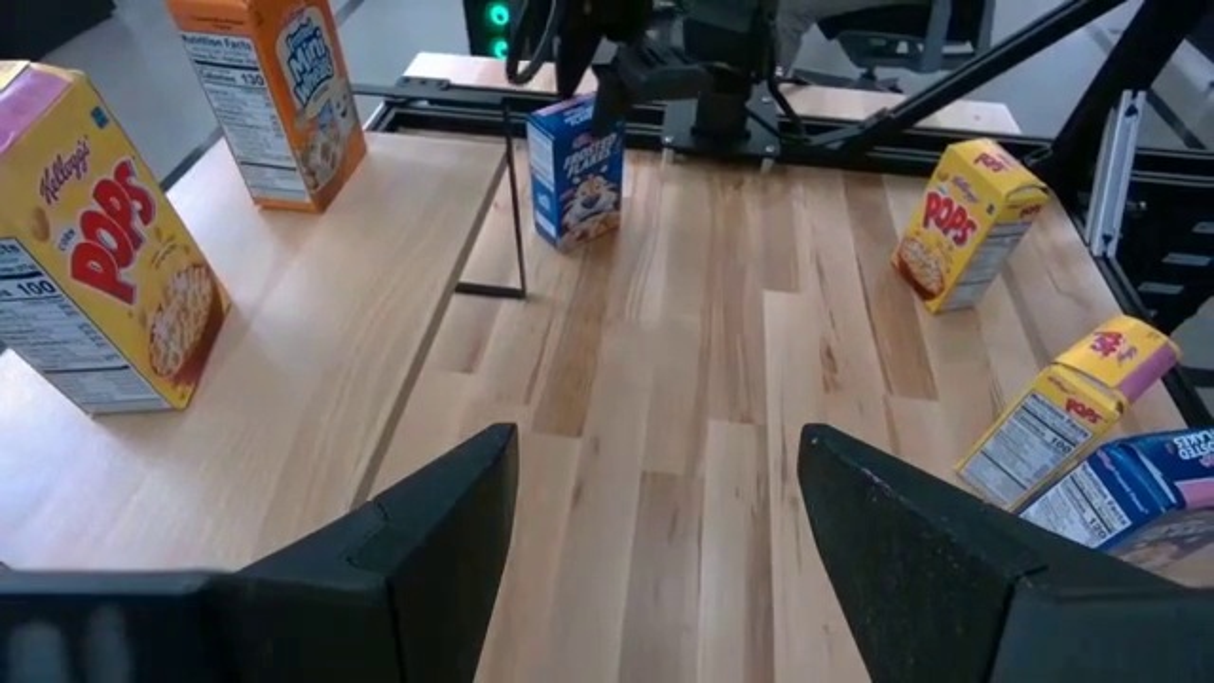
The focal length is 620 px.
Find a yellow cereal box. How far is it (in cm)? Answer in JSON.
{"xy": [983, 200], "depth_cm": 45.9}
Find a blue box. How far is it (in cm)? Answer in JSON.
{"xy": [575, 158], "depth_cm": 50.7}
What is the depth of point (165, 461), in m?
0.26
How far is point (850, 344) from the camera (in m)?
0.51
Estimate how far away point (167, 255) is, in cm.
26.7
